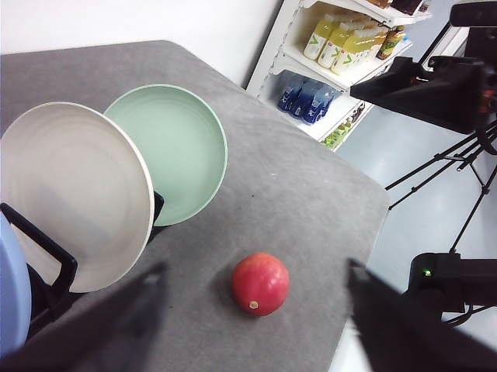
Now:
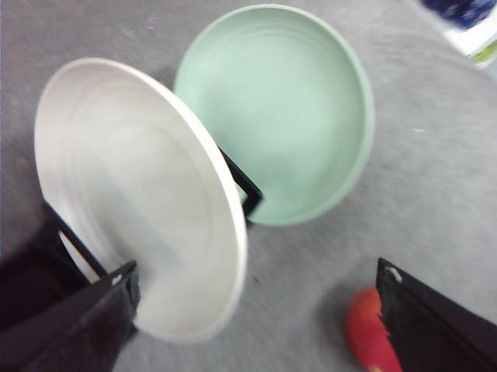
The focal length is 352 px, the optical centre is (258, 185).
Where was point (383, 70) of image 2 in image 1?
[244, 139]
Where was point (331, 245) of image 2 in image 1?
[218, 244]
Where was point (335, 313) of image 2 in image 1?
[224, 286]
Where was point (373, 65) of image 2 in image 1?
[238, 135]
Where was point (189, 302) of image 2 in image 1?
[114, 260]
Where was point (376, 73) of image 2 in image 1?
[240, 140]
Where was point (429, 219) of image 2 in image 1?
[285, 226]
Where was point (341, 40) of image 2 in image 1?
[201, 102]
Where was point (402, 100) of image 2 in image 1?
[260, 156]
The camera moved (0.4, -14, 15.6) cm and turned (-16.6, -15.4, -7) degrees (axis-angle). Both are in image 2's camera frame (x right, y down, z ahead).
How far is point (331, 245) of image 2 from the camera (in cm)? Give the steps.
In image 1: (218, 244)
Lens distortion: small
With the camera's turn undone = (218, 244) rotated by (16.6, 15.4, 7) degrees = (313, 141)
Shift in y = 141 − 245 = -104 px
Pixels from centre = 141 − 185 = -44 px
Depth = (focal length × move down − pixels from centre × move ahead) / shift = (352 × (-14) − (-44) × 15.6) / (-104) = (-4928 − (-686.4)) / (-104) = -4241.6 / (-104) = 40.8 cm
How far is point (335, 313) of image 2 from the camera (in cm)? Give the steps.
In image 1: (224, 286)
Lens distortion: small
With the camera's turn undone = (224, 286) rotated by (16.6, 15.4, 7) degrees = (314, 182)
Shift in y = 182 − 313 = -131 px
Pixels from centre = 182 − 185 = -3 px
Depth = (focal length × move down − pixels from centre × move ahead) / shift = (352 × (-14) − (-3) × 15.6) / (-131) = (-4928 − (-46.8)) / (-131) = -4881.2 / (-131) = 37.3 cm
